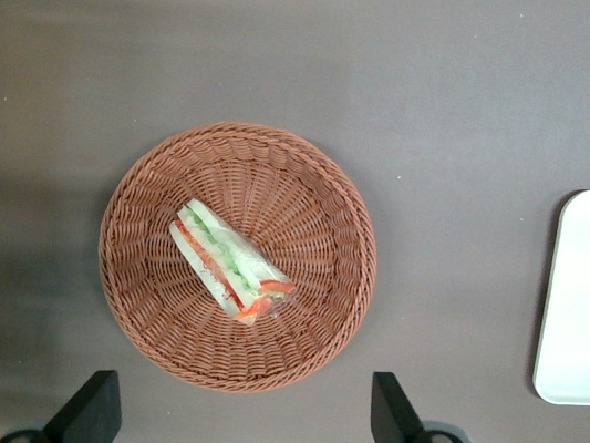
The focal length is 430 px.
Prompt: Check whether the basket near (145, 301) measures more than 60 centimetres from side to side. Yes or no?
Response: no

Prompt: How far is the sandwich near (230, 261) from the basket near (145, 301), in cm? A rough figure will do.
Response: 14 centimetres

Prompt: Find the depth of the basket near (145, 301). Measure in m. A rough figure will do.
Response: 0.49 metres

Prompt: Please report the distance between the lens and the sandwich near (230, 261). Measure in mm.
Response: 425 millimetres

